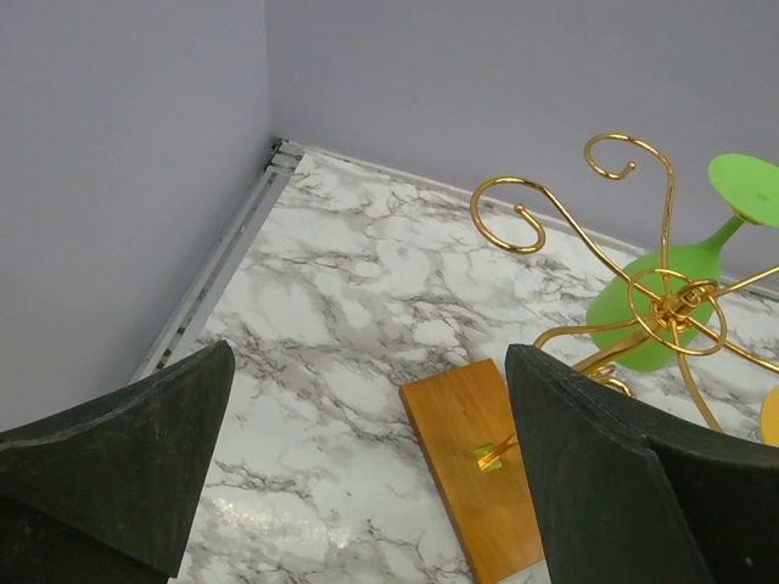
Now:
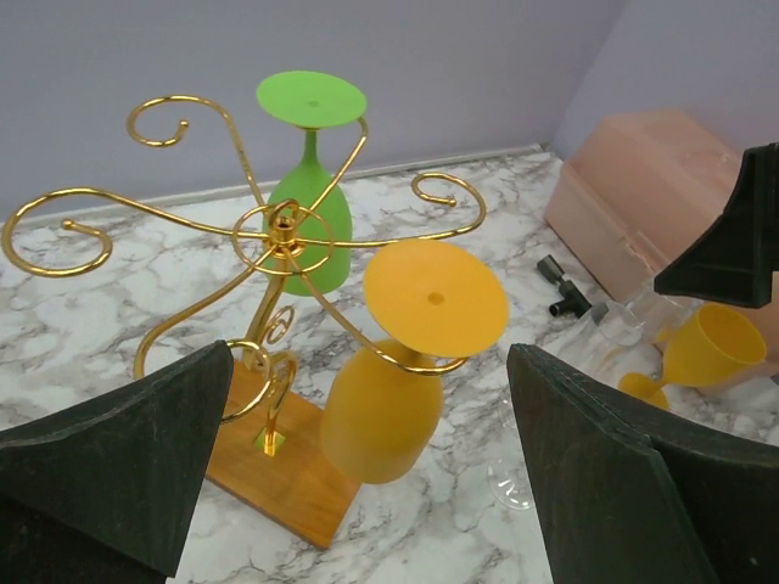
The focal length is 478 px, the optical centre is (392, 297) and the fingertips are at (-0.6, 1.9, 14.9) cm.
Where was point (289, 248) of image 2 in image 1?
[676, 321]
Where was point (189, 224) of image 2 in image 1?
[599, 255]
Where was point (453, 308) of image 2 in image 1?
out of view
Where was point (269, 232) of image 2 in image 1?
[666, 298]
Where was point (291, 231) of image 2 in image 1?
[689, 308]
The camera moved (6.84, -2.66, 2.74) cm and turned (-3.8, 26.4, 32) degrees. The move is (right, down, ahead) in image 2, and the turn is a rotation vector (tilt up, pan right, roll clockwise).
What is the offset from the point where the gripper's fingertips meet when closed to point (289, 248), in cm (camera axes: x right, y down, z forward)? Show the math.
Match in image 1: (676, 321)
Lens distortion: small
Corrected for the turn = (676, 321) rotated by (3.8, -26.4, -32) degrees = (405, 211)
Disparity in x = 405 - 289 = 116 px
Pixels from centre = 405 - 392 = 13 px
Depth = (focal length · move right - pixels from centre · move ahead) / disparity = (478 · 6.84 - 13 · 2.74) / 116 = (3269.52 - 35.62) / 116 = 3233.9 / 116 = 27.9 cm
Right of the camera = (x - centre x) · depth / focal length = (289 - 392) · 27.9 / 478 = -6.0 cm
Down from the camera = (y - centre y) · depth / focal length = (248 - 297) · 27.9 / 478 = -2.9 cm
From the fingertips = (right, down, depth) - fingertips = (-6.0, -2.9, 27.9) - (-0.6, 1.9, 14.9) = (-5.4, -4.8, 13.0) cm
If I closed now, would that point be between the fingertips? no
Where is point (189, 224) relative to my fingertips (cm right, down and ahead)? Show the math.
Match in image 1: (599, 255)
Lens distortion: small
Corrected for the turn = (599, 255) rotated by (3.8, -26.4, -32) degrees = (320, 188)
Disparity in x = 320 - 189 = 131 px
Pixels from centre = 320 - 392 = -72 px
Depth = (focal length · move right - pixels from centre · move ahead) / disparity = (478 · 6.84 - (-72) · 2.74) / 131 = (3269.52 - (-197.28)) / 131 = 3466.8 / 131 = 26.5 cm
Right of the camera ≈ -11.4 cm
Down from the camera ≈ -4.1 cm
From the fingertips = (right, down, depth) - fingertips = (-11.4, -4.1, 26.5) - (-0.6, 1.9, 14.9) = (-10.8, -6.0, 11.6) cm
If I closed now, would that point be between the fingertips? no
